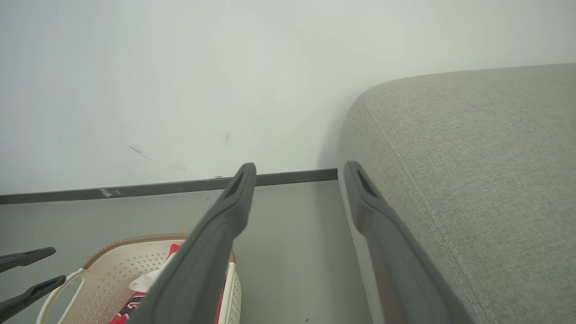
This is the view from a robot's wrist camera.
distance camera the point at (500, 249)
It's roughly 0.159 meters from the lens.
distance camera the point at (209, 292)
It's roughly 0.064 meters from the lens.
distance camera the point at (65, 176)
It's roughly 0.670 meters from the lens.
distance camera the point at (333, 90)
It's roughly 0.495 meters from the lens.
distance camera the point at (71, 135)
It's roughly 0.565 meters from the lens.
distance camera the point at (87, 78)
It's roughly 0.466 meters from the lens.
